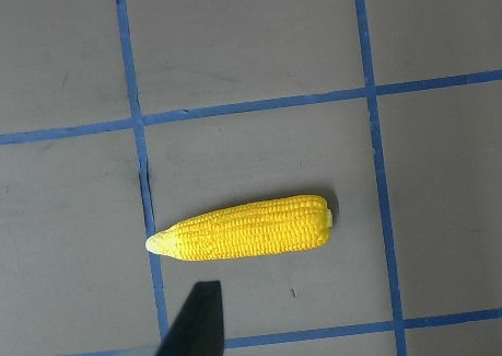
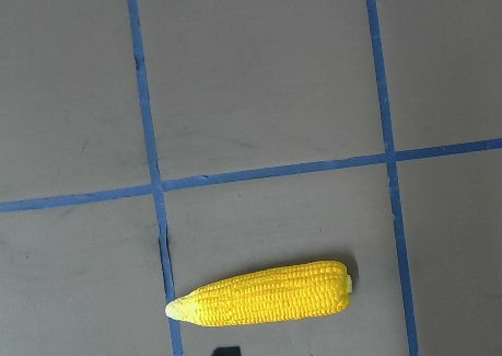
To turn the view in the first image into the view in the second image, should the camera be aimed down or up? up
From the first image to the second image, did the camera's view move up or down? up
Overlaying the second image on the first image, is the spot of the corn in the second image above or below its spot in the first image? below
